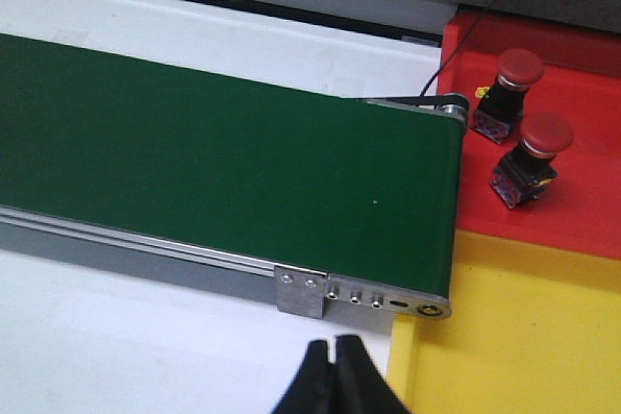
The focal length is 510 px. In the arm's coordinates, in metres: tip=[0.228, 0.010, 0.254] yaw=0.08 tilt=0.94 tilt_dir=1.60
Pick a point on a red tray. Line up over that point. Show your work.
Red tray: at (615, 199)
Spot straight below the gripper: below the picture
Offset right in the picture ≈ 0.254 m
Offset up in the picture ≈ 0.231 m
Picture right, in the arm's axes = (cos(yaw), sin(yaw)) = (cos(0.08), sin(0.08)) = (0.997, 0.080)
Picture up, in the arm's axes = (-sin(yaw), cos(yaw)) = (-0.080, 0.997)
Move = offset right · picture right + offset up · picture up = 0.254 · (0.997, 0.080) + 0.231 · (-0.080, 0.997) = (0.235, 0.251) m
Target = tip + move = (0.228, 0.010) + (0.235, 0.251) = (0.463, 0.261) m
Length of the move = √(0.235² + 0.251²) = 0.344 m
Lined up already (within 0.02 m)? 0.344 ≥ 0.02, so no
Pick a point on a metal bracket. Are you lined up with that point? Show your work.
Metal bracket: at (302, 292)
Spot straight below the gripper: below the picture
Offset right in the picture ≈ -0.012 m
Offset up in the picture ≈ 0.119 m
Picture right, in the arm's axes = (cos(yaw), sin(yaw)) = (cos(0.08), sin(0.08)) = (0.997, 0.080)
Picture up, in the arm's axes = (-sin(yaw), cos(yaw)) = (-0.080, 0.997)
Move = offset right · picture right + offset up · picture up = -0.012 · (0.997, 0.080) + 0.119 · (-0.080, 0.997) = (-0.021, 0.118) m
Target = tip + move = (0.228, 0.010) + (-0.021, 0.118) = (0.207, 0.128) m
Length of the move = √((-0.021)² + 0.118²) = 0.120 m
Lined up (within 0.02 m)? 0.120 ≥ 0.02, so no
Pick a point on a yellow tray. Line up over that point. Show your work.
Yellow tray: at (542, 375)
Spot straight below the gripper: below the picture
Offset right in the picture ≈ 0.157 m
Offset up in the picture ≈ 0.079 m
Picture right, in the arm's axes = (cos(yaw), sin(yaw)) = (cos(0.08), sin(0.08)) = (0.997, 0.080)
Picture up, in the arm's axes = (-sin(yaw), cos(yaw)) = (-0.080, 0.997)
Move = offset right · picture right + offset up · picture up = 0.157 · (0.997, 0.080) + 0.079 · (-0.080, 0.997) = (0.150, 0.091) m
Target = tip + move = (0.228, 0.010) + (0.150, 0.091) = (0.378, 0.101) m
Length of the move = √(0.150² + 0.091²) = 0.175 m
Lined up already (within 0.02 m)? 0.175 ≥ 0.02, so no
